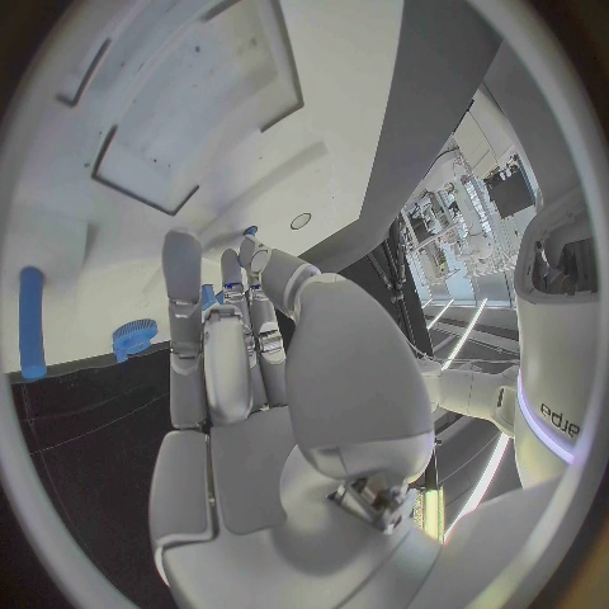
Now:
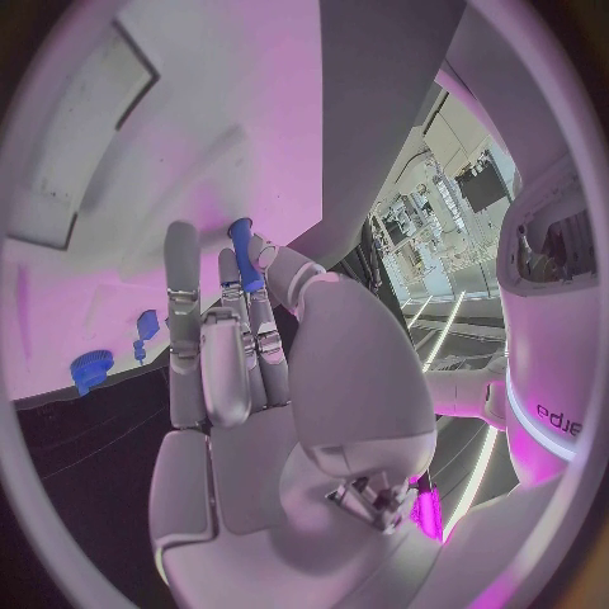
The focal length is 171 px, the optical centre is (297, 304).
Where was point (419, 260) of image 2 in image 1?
[443, 261]
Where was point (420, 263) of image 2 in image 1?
[444, 264]
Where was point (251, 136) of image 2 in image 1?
[328, 147]
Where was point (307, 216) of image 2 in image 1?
[350, 214]
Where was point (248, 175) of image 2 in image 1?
[317, 176]
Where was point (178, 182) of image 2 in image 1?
[268, 175]
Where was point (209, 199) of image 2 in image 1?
[286, 193]
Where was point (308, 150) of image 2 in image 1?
[365, 160]
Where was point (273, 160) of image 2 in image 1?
[338, 166]
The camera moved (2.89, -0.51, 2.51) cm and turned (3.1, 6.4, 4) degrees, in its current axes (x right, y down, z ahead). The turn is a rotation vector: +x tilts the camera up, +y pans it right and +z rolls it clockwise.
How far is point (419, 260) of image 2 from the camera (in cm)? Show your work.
Match in image 1: (443, 261)
Lens distortion: too large to triangulate
Depth ≈ 307.0 cm
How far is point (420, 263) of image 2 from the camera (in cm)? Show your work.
Match in image 1: (444, 264)
Lens distortion: too large to triangulate
Depth ≈ 305.6 cm
